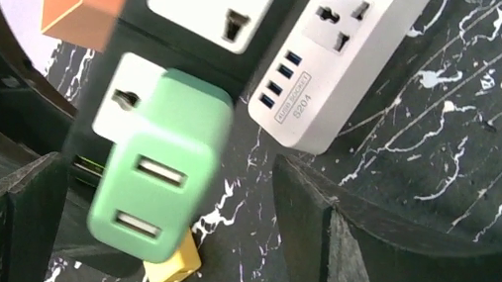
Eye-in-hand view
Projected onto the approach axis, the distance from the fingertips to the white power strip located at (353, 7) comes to 0.114 m.
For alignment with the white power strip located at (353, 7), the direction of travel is right.
